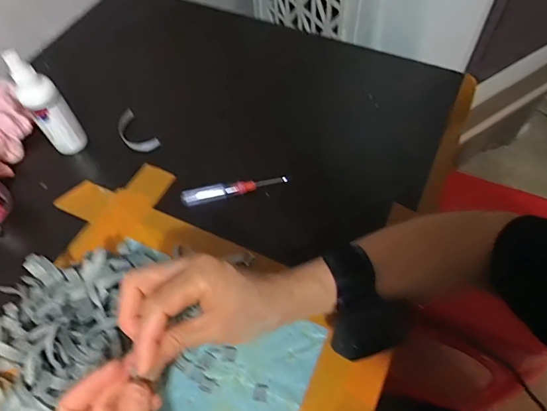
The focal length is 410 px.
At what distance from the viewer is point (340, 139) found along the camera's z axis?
0.619m

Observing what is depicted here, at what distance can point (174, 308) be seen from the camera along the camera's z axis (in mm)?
276

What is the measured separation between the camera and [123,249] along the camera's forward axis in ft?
1.379

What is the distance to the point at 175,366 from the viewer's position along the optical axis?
362 millimetres

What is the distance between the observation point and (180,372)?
36.0cm

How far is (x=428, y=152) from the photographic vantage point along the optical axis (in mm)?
512

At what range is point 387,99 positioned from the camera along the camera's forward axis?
512mm

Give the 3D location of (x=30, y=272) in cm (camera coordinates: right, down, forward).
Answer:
(-24.3, 6.7, 40.8)

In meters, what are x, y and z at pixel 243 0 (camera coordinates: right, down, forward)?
(-0.075, -0.510, 1.016)

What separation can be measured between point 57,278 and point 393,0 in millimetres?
627

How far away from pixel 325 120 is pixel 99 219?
35.2 cm

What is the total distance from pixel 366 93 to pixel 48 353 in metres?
0.451

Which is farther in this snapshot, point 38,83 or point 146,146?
point 146,146

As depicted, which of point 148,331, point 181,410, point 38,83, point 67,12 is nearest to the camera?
point 148,331

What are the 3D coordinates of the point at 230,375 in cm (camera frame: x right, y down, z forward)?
(-3.8, 14.9, 35.8)

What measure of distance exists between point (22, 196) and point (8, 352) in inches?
8.46

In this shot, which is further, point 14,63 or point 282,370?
point 14,63

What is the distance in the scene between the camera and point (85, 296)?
369 millimetres

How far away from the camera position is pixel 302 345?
14.57 inches

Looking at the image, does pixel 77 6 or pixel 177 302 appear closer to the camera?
pixel 177 302

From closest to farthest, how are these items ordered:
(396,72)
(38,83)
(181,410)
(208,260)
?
1. (208,260)
2. (181,410)
3. (38,83)
4. (396,72)

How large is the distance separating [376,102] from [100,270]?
0.375 meters

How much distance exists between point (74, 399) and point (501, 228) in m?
0.373
